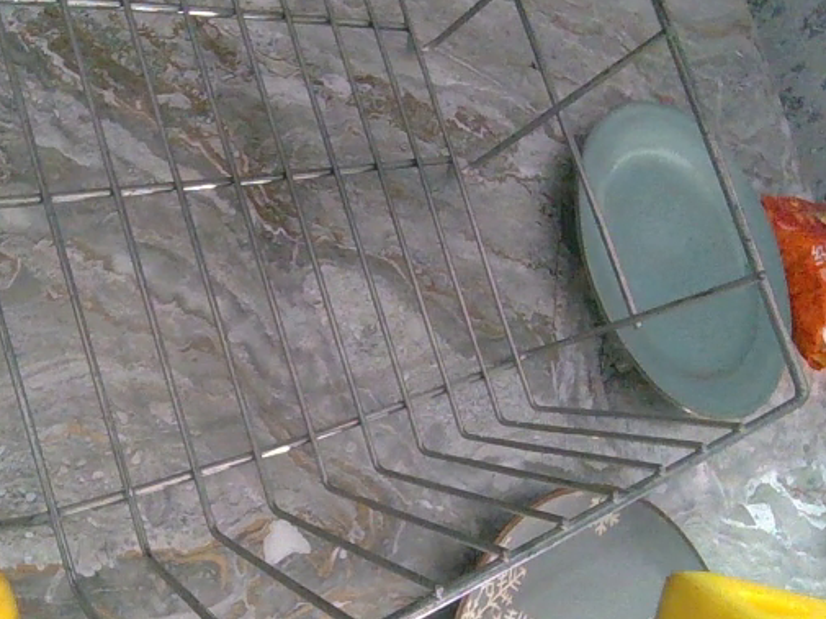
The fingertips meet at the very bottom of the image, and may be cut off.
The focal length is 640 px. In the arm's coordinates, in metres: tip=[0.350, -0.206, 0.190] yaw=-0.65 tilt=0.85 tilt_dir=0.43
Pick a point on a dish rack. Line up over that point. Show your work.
Dish rack: pixel (455, 384)
Going straight down, the gripper lands at: (116, 573)
Gap right in the picture ≈ 0.162 m
Gap up in the picture ≈ 0.093 m
Picture right, in the arm's axes = (cos(yaw), sin(yaw)) = (cos(-0.65), sin(-0.65)) = (0.796, -0.605)
Picture up, in the arm's axes = (-sin(yaw), cos(yaw)) = (0.605, 0.796)
Move = gap right × picture right + gap up × picture up = 0.162 × (0.796, -0.605) + 0.093 × (0.605, 0.796) = (0.185, -0.024) m
New position = tip + move = (0.350, -0.206) + (0.185, -0.024) = (0.535, -0.230) m
Length of the move = √(0.185² + (-0.024)²) = 0.187 m
Lined up to begin with (within 0.02 m)? 0.187 ≥ 0.02, so no
